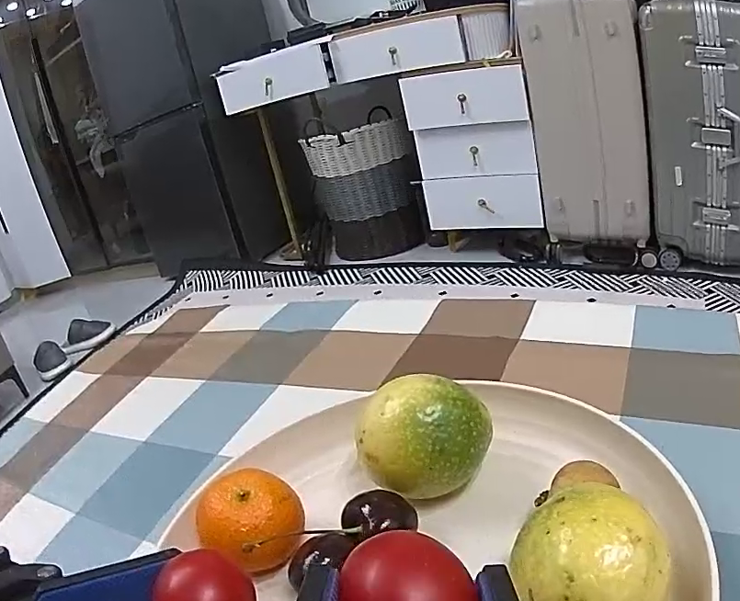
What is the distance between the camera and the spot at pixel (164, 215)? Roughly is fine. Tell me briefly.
Around 210 centimetres.
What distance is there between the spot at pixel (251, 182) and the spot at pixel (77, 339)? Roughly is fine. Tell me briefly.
Roughly 80 centimetres in a straight line.
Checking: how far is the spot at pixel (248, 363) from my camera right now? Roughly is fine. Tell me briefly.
Estimated at 37 centimetres.
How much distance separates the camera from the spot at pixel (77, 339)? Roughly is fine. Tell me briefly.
About 174 centimetres from the camera.
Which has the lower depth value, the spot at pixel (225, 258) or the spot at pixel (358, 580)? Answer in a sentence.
The nearer one is the spot at pixel (358, 580).
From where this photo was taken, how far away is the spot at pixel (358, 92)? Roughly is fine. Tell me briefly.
Estimated at 203 centimetres.
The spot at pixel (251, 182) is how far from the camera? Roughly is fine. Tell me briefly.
Roughly 196 centimetres.
